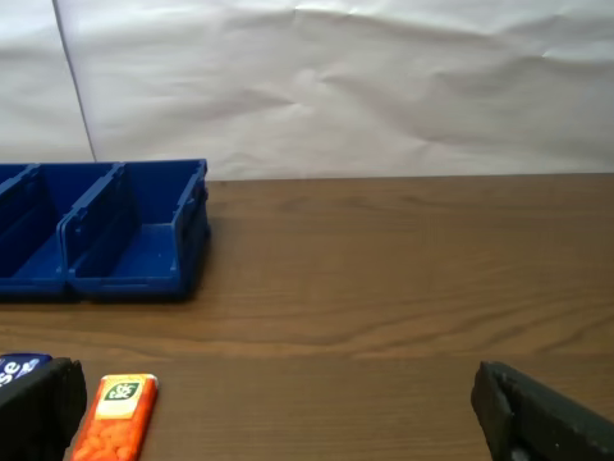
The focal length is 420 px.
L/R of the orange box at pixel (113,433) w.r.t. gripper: Left.
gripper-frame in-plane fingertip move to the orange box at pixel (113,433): 4.1 inches left / 5.9 inches down.
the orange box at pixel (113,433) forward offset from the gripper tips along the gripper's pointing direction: 3.5 inches.
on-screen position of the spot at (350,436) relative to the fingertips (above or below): Below.
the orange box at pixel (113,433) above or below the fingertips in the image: Below.
